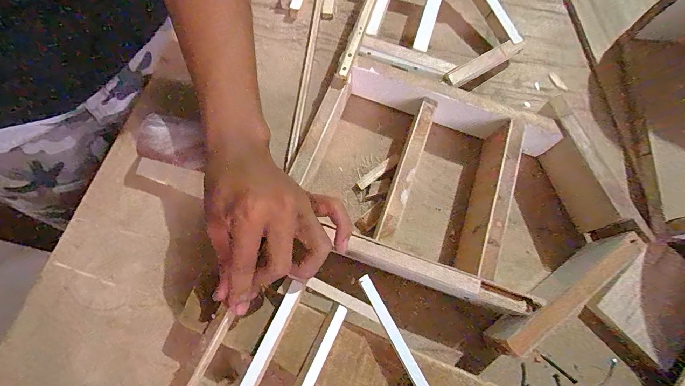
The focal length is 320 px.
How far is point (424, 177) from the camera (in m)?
0.319
